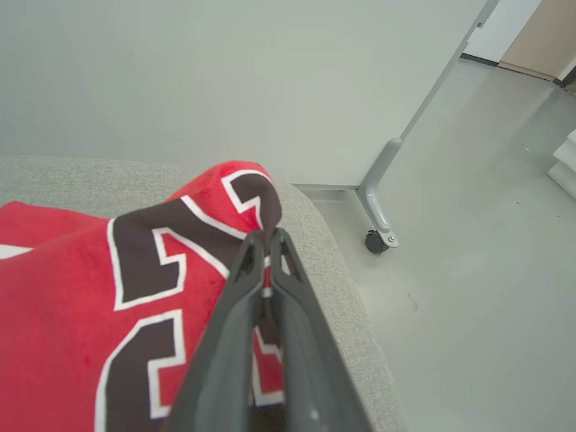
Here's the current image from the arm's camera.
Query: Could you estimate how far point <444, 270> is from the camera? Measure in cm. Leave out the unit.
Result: 82.2
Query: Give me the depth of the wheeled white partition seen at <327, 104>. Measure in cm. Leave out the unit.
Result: 61.3
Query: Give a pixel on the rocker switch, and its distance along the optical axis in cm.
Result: rocker switch not visible
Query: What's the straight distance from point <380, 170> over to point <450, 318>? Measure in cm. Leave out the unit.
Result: 38.6
